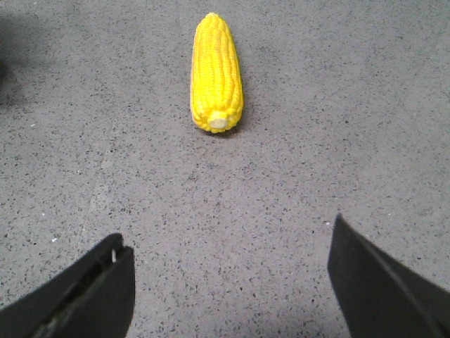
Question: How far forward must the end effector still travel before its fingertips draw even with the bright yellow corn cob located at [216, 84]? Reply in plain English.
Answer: 23.1 cm from the fingertips.

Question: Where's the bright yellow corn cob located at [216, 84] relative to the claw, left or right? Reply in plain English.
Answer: Left, I think.

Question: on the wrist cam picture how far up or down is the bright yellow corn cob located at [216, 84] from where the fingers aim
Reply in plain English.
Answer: Looks like 2.4 cm up.

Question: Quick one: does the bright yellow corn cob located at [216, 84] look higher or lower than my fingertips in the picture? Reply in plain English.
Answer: In the picture, the bright yellow corn cob located at [216, 84] appears higher than the fingertips.

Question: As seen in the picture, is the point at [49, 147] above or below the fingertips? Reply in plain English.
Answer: The point at [49, 147] appears above the fingertips in the picture.

